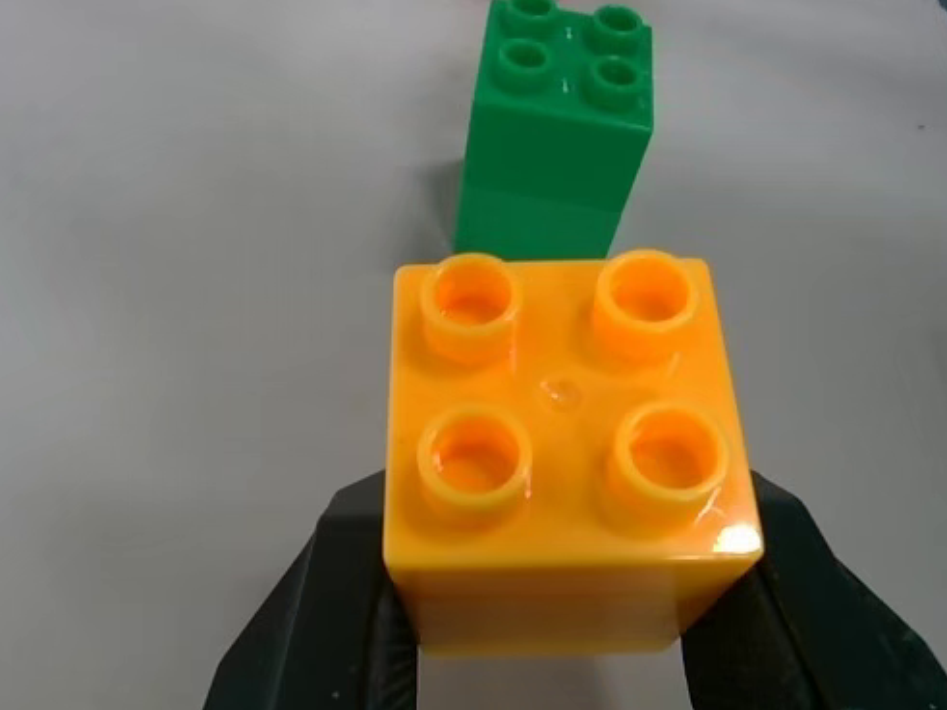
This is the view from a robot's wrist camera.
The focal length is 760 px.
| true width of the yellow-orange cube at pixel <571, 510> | 3.4 centimetres |
